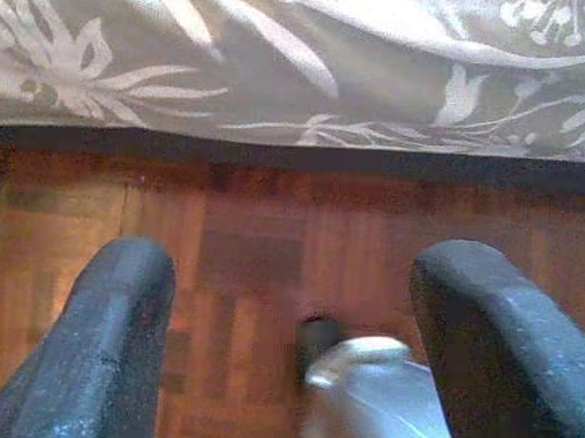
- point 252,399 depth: 0.648m
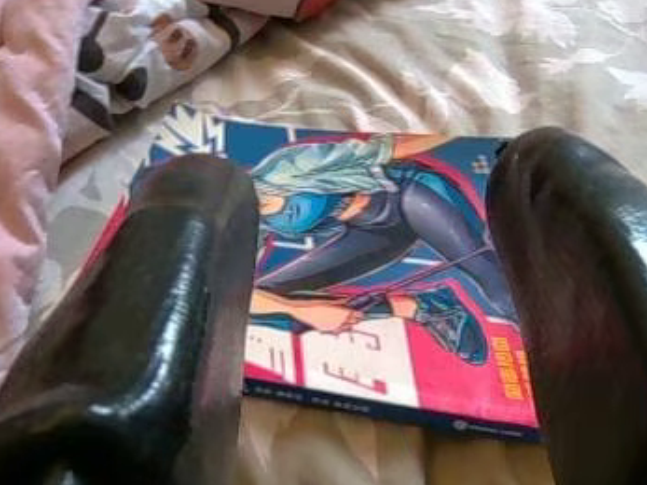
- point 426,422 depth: 0.264m
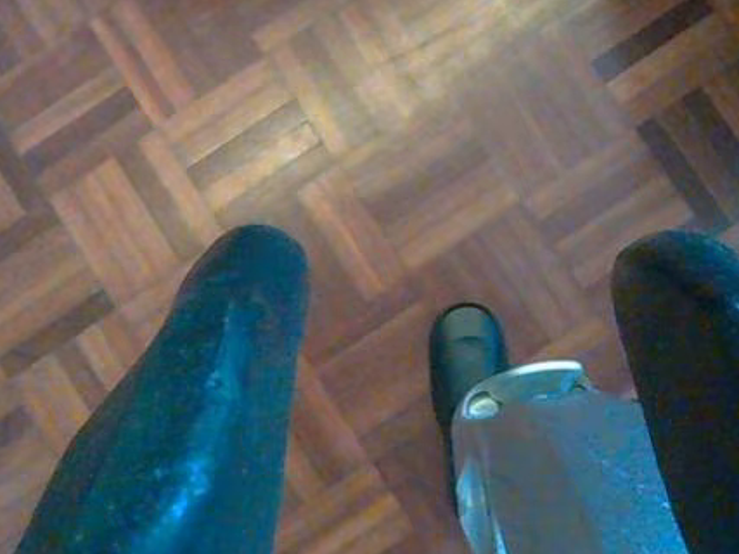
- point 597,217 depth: 0.638m
